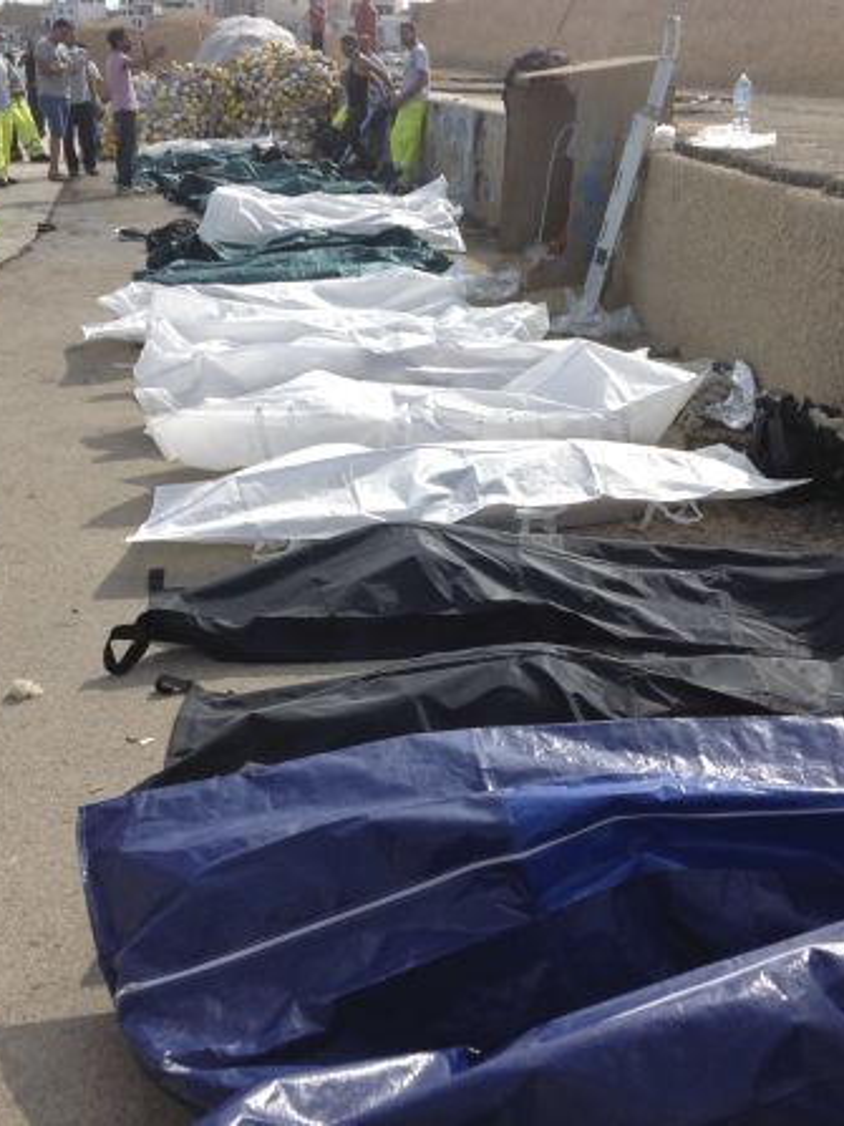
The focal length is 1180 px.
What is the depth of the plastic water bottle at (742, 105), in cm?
782.8
